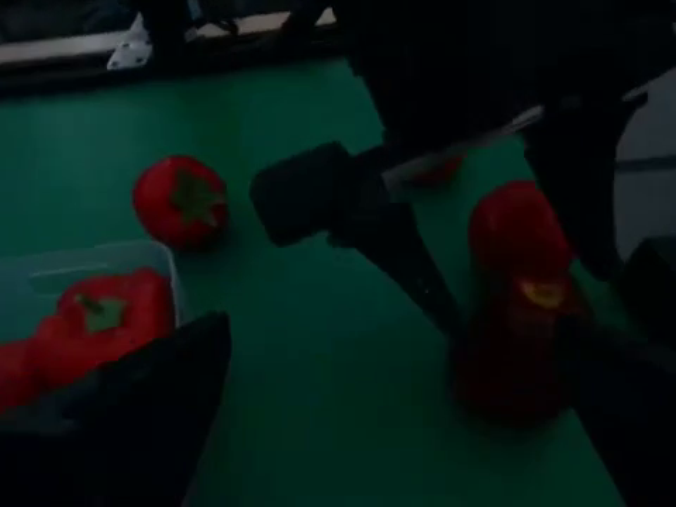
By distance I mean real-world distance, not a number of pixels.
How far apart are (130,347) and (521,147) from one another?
0.351 m

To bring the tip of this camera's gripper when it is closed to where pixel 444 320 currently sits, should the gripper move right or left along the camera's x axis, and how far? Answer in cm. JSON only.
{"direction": "right", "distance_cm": 3.2}

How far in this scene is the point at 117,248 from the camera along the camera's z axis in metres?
0.259

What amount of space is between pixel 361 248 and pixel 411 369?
0.126 meters

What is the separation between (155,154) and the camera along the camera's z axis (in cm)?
46.2

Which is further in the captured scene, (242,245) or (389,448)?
(242,245)

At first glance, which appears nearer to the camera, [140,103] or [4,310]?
[4,310]

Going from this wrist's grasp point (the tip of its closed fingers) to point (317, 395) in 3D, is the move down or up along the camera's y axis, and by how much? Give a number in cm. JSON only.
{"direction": "down", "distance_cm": 6.4}

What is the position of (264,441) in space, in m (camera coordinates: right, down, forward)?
(-0.041, 0.105, 0.254)

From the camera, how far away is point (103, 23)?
2833 millimetres

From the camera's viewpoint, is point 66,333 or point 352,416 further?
point 352,416

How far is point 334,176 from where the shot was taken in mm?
168

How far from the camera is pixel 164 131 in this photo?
0.490 meters

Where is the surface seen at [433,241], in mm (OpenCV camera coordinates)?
(72, -9, 340)

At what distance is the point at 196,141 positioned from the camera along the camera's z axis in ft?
1.543

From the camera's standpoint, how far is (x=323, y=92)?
512mm

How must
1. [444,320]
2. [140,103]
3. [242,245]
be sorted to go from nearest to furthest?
[444,320]
[242,245]
[140,103]

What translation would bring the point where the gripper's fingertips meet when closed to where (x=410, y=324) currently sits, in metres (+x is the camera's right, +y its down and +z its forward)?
(0.032, 0.026, 0.186)

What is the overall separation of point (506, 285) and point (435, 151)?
0.072 m

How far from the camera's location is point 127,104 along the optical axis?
0.540 m

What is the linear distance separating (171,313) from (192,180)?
12.2cm

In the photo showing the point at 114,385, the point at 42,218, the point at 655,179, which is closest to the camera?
the point at 114,385

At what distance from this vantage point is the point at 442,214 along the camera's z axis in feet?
1.174

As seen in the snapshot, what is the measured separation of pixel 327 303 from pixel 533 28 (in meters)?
0.218

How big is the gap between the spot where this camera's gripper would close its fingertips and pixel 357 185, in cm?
8.2

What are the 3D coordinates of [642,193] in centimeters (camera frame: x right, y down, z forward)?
(100.4, -19.7, 144.8)
